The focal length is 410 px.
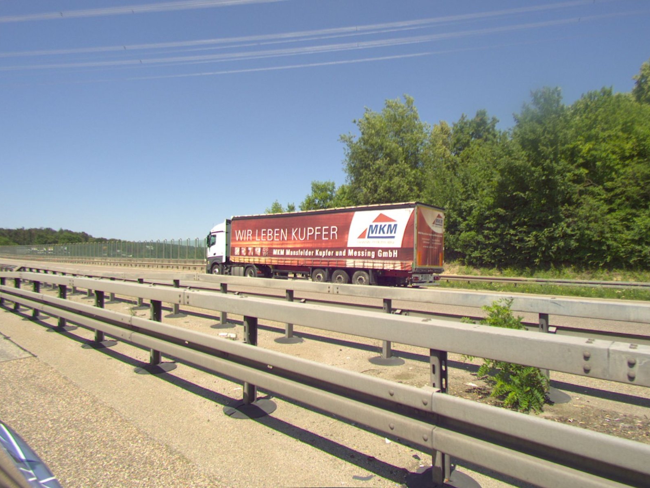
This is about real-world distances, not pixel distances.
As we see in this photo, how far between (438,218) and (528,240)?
11526 mm

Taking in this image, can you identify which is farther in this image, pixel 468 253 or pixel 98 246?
pixel 98 246

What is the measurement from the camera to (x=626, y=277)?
70.7 ft

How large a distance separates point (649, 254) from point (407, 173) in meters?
15.6

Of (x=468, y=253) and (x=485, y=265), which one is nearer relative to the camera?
(x=468, y=253)

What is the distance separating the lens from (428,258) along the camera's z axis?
54.0 feet

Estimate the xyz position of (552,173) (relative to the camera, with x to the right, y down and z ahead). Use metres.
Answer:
(12.97, -3.94, 22.75)

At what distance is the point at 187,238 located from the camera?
48412 mm

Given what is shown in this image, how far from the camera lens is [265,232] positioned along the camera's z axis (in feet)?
77.7

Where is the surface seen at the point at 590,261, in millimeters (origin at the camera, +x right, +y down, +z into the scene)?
(15516, 1001, 23194)

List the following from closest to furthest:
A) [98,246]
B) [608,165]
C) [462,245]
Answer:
[462,245] → [608,165] → [98,246]

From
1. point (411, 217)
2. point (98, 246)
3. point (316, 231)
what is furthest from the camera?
point (98, 246)

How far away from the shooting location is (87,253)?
7340 centimetres

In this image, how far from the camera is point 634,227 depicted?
22006mm

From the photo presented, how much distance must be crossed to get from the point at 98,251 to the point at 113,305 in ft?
215

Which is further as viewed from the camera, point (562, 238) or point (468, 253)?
point (562, 238)

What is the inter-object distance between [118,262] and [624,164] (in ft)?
196

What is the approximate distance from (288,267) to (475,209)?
11799 millimetres

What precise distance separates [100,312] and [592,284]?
20750 millimetres

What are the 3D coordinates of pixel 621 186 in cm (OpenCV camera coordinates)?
(1795, -340, 2401)

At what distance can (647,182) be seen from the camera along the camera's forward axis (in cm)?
2238

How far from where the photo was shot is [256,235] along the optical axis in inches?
955

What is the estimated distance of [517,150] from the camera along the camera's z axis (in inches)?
928
